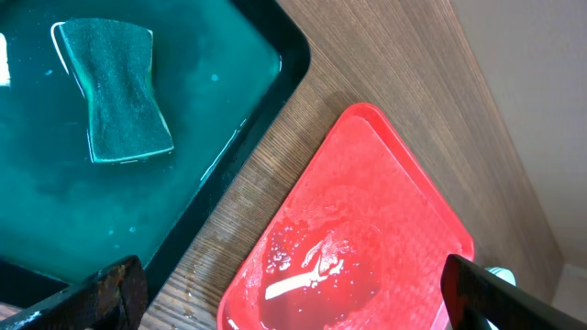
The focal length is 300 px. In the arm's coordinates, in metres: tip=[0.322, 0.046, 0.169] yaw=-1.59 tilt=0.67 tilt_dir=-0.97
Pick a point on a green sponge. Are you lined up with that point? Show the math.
Green sponge: pixel (108, 45)
Spot straight below the gripper: (174, 190)
Offset right in the image ≈ -0.045 m
Offset up in the image ≈ 0.100 m
Image right, in the arm's axes = (cos(yaw), sin(yaw)) = (cos(-1.59), sin(-1.59)) = (-0.019, -1.000)
Image up, in the arm's axes = (-sin(yaw), cos(yaw)) = (1.000, -0.019)
Move = offset right × image right + offset up × image up = -0.045 × (-0.019, -1.000) + 0.100 × (1.000, -0.019) = (0.101, 0.043) m
Goal = tip + move = (0.322, 0.046) + (0.101, 0.043) = (0.423, 0.089) m
Length of the move = √(0.101² + 0.043²) = 0.110 m
Lined up (within 0.02 m)? 0.110 ≥ 0.02, so no
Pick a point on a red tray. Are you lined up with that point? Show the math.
Red tray: pixel (341, 269)
Spot straight below the gripper: (174, 190)
Offset right in the image ≈ 0.190 m
Offset up in the image ≈ -0.114 m
Image right, in the arm's axes = (cos(yaw), sin(yaw)) = (cos(-1.59), sin(-1.59)) = (-0.019, -1.000)
Image up, in the arm's axes = (-sin(yaw), cos(yaw)) = (1.000, -0.019)
Move = offset right × image right + offset up × image up = 0.190 × (-0.019, -1.000) + (-0.114) × (1.000, -0.019) = (-0.118, -0.188) m
Goal = tip + move = (0.322, 0.046) + (-0.118, -0.188) = (0.204, -0.142) m
Length of the move = √((-0.118)² + (-0.188)²) = 0.222 m
Lined up (within 0.02 m)? 0.222 ≥ 0.02, so no
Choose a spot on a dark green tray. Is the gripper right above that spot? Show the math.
Dark green tray: pixel (27, 287)
Spot straight below the gripper: (174, 190)
Offset right in the image ≈ -0.093 m
Offset up in the image ≈ -0.054 m
Image right, in the arm's axes = (cos(yaw), sin(yaw)) = (cos(-1.59), sin(-1.59)) = (-0.019, -1.000)
Image up, in the arm's axes = (-sin(yaw), cos(yaw)) = (1.000, -0.019)
Move = offset right × image right + offset up × image up = -0.093 × (-0.019, -1.000) + (-0.054) × (1.000, -0.019) = (-0.052, 0.094) m
Goal = tip + move = (0.322, 0.046) + (-0.052, 0.094) = (0.270, 0.140) m
Length of the move = √((-0.052)² + 0.094²) = 0.107 m
Lined up (within 0.02 m)? 0.107 ≥ 0.02, so no
